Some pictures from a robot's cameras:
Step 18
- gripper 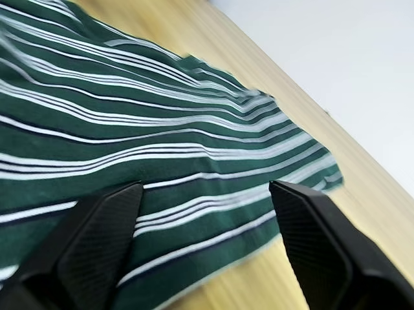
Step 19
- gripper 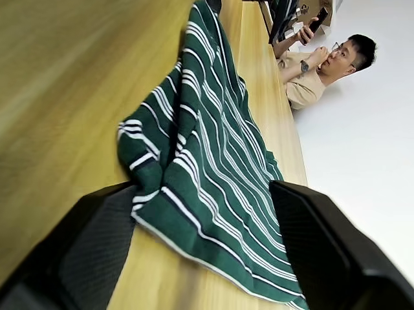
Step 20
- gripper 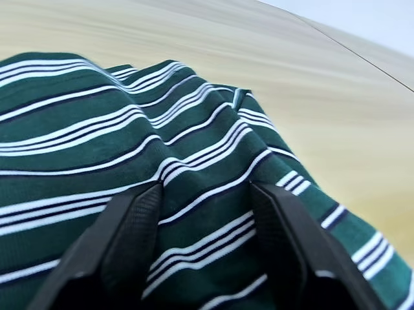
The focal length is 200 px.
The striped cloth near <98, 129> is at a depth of 4.4 inches.
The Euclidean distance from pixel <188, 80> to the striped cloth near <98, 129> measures 3.2 inches.
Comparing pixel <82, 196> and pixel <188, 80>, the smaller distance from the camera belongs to pixel <82, 196>.
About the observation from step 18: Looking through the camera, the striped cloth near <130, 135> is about 5.0 inches away.
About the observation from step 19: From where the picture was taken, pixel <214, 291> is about 5.7 inches away.
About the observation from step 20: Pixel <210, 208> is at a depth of 3.6 inches.
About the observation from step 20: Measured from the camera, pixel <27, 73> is 4.8 inches away.
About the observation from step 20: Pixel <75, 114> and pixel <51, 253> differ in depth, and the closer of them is pixel <51, 253>.
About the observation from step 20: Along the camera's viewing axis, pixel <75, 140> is 4.2 inches out.
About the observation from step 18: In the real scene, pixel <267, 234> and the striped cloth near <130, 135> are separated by 4.4 inches, point to point.
